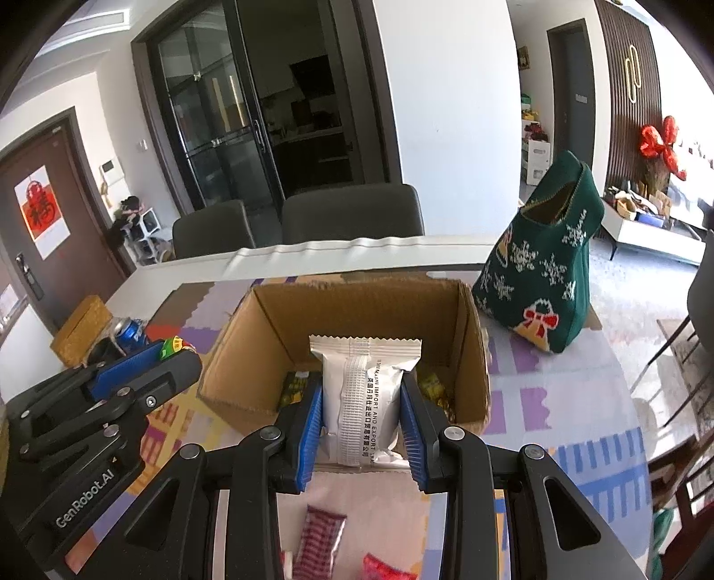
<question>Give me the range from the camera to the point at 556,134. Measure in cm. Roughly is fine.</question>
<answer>The camera is 211 centimetres from the point at 556,134.</answer>
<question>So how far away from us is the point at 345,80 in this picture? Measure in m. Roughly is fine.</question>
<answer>I'd estimate 1.11 metres.</answer>
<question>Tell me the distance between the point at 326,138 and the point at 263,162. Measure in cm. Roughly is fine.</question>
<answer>Looks like 189 centimetres.</answer>
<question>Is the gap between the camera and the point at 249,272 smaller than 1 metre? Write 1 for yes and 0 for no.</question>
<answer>1</answer>
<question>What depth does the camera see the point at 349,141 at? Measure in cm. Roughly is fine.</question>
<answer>It's roughly 139 centimetres from the lens.</answer>
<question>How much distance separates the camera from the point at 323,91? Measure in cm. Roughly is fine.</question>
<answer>Approximately 267 centimetres.</answer>
